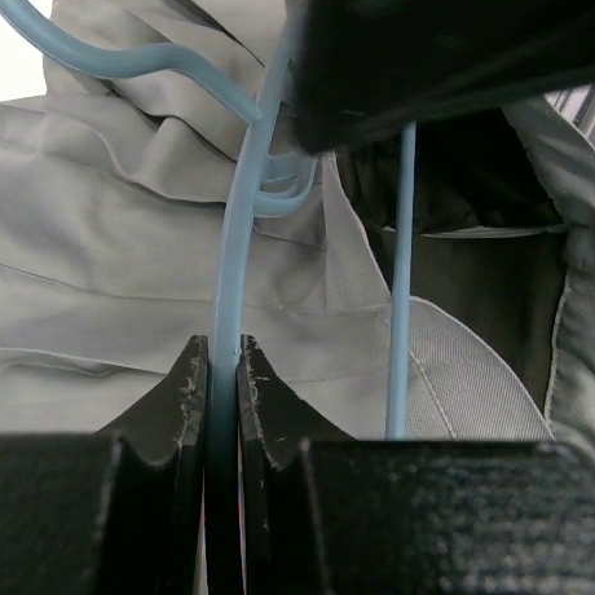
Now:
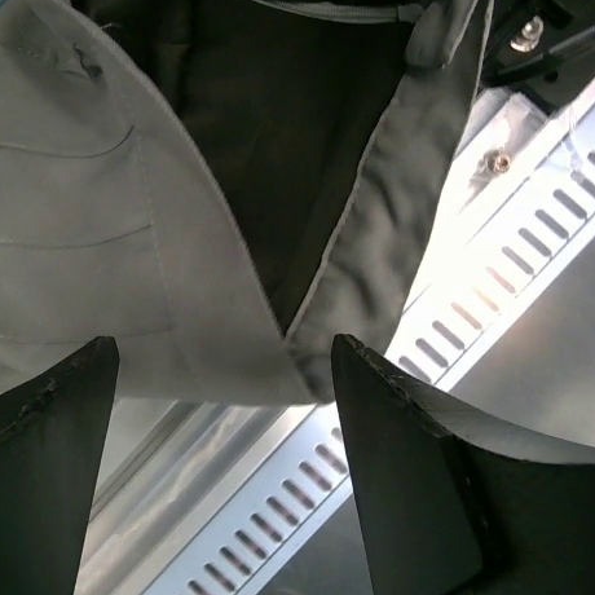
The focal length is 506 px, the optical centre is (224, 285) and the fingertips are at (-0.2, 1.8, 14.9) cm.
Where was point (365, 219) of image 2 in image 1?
[574, 382]
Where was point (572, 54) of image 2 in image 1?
out of view
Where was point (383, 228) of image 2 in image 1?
[593, 387]
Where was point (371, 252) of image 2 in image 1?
[590, 408]
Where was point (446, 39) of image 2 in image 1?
out of view
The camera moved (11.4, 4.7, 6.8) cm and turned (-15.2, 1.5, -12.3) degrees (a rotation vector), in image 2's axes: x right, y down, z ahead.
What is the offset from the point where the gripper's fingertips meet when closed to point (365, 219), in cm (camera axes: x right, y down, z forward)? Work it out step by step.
In image 1: (574, 382)
Lens distortion: small
With the camera's turn undone = (574, 382) rotated by (15.2, -1.5, 12.3) degrees = (531, 314)
Parallax in x = 531 - 365 = 166 px
Pixels from centre = 531 - 224 = 307 px
Depth = (focal length * move right - pixels from centre * move ahead) / parallax = (506 * 11.4 - 307 * 6.8) / 166 = (5768.4 - 2087.6) / 166 = 3680.8 / 166 = 22.2 cm
Right of the camera = (x - centre x) * depth / focal length = (365 - 224) * 22.2 / 506 = 6.2 cm
Down from the camera = (y - centre y) * depth / focal length = (219 - 285) * 22.2 / 506 = -2.9 cm
Offset = (right, down, depth) - fingertips = (6.2, -2.9, 22.2) - (-0.2, 1.8, 14.9) = (6.4, -4.7, 7.3) cm
Would closing now pinch that exact spot? no
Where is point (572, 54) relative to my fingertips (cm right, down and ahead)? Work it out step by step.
In image 1: out of view, so can't triangulate
Estimated depth ≈ 21.5 cm
Right of the camera ≈ 15.0 cm
Down from the camera ≈ -9.9 cm
Offset = (right, down, depth) - fingertips = (15.0, -9.9, 21.5) - (-0.2, 1.8, 14.9) = (15.2, -11.7, 6.6) cm
Would closing now pinch that exact spot? no
